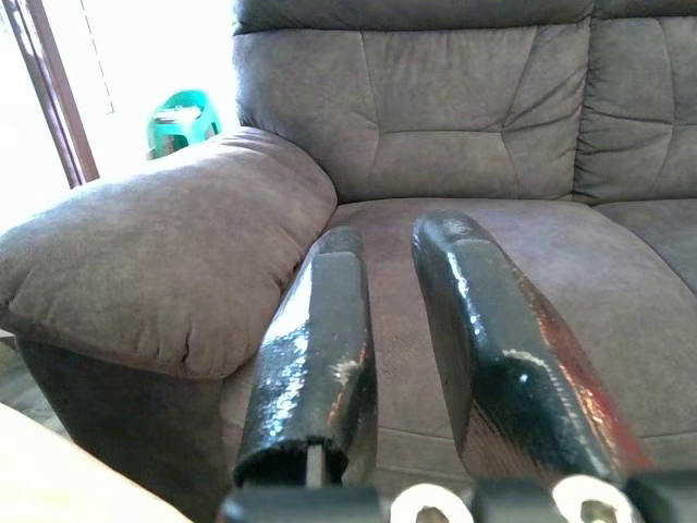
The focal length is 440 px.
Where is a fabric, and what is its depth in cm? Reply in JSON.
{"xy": [158, 271], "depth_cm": 38.5}
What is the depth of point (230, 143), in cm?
74.6
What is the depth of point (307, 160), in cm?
80.5
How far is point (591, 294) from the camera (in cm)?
47.6
